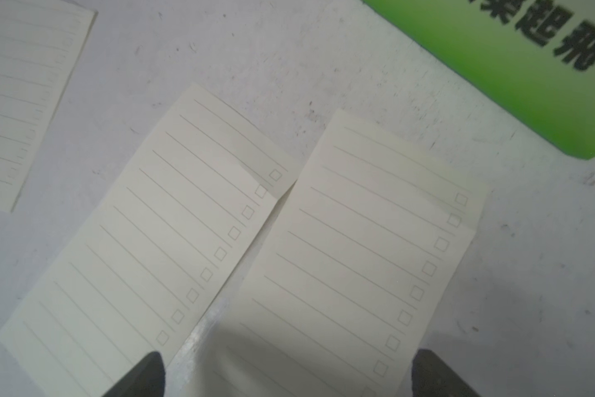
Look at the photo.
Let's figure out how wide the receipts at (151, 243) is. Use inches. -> 3 inches
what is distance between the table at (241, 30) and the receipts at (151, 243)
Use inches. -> 4 inches
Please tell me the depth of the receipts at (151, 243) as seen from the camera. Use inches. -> 5 inches
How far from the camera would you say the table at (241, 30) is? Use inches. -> 6 inches
